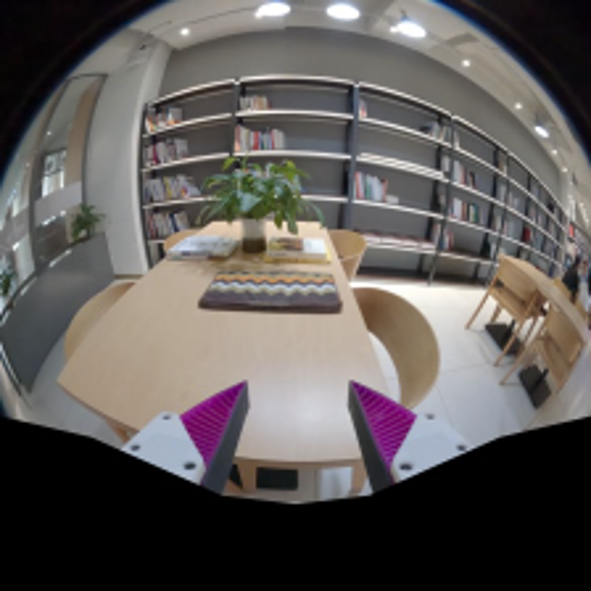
the depth at the spot at pixel (402, 460)? Report lengths in m. Format: JSON
Answer:
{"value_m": 0.065}
how far between the spot at pixel (402, 460) and the spot at pixel (299, 394)
Report lengths in m. Format: JSON
Answer:
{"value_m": 0.287}
Given the spot at pixel (241, 344) and the spot at pixel (391, 204), return the one closer to the camera. Format: JSON
Answer:
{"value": "spot at pixel (241, 344)"}
distance camera the spot at pixel (312, 296)
Report lengths in m. Format: JSON
Answer:
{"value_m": 0.557}
